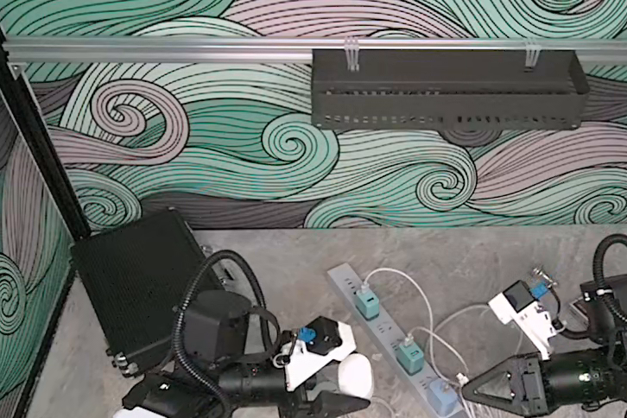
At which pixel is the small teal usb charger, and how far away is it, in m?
(369, 307), 1.035 m
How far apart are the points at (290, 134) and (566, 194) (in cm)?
54.1
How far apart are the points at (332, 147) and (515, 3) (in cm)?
38.5
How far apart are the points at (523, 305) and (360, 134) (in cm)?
52.2
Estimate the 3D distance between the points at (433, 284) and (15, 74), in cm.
78.0
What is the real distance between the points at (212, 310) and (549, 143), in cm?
75.8
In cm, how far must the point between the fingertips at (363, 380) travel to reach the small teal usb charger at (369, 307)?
28.8
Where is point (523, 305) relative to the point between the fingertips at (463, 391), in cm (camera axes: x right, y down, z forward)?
6.0, -10.3, -4.1
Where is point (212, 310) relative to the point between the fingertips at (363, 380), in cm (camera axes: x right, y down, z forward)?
-15.2, -9.0, -13.1
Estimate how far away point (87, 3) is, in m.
0.937
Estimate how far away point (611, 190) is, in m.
1.212
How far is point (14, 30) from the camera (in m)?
0.963
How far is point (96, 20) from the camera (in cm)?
95.4
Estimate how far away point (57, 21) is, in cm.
95.5
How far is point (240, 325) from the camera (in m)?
0.646
